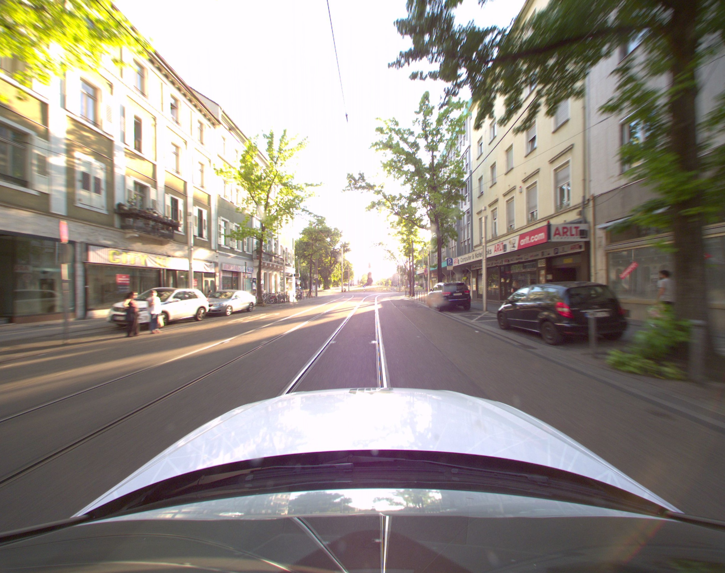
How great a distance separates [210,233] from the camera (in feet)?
74.5

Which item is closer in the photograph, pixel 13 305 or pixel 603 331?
pixel 603 331

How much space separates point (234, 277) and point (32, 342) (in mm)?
19535

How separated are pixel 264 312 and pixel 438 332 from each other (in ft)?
40.0

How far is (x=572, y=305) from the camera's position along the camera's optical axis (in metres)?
6.73

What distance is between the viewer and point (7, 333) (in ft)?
29.9

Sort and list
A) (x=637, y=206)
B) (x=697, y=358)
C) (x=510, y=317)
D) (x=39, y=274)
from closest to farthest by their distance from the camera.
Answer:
(x=697, y=358) → (x=637, y=206) → (x=510, y=317) → (x=39, y=274)

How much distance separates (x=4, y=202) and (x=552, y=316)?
18482 mm

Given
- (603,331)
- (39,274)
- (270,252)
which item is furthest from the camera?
(270,252)

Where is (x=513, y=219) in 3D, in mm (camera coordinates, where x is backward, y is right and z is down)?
(-18821, 10089, -4466)

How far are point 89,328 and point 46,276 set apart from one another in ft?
14.9

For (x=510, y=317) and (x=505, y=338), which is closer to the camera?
(x=505, y=338)

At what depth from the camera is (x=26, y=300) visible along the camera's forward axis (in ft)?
39.0

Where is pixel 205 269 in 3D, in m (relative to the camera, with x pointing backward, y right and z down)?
(-21.26, -12.70, -1.20)

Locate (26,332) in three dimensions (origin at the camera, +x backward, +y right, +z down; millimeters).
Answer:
(-9458, -11897, 1629)

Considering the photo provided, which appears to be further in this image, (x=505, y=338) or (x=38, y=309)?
(x=38, y=309)

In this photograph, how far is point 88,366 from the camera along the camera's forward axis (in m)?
5.64

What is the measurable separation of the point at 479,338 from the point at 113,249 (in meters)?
17.6

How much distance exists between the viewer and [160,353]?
656cm

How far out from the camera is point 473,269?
26.0m

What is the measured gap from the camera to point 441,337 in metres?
8.10

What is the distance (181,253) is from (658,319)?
23004mm

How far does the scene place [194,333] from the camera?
9.52 m
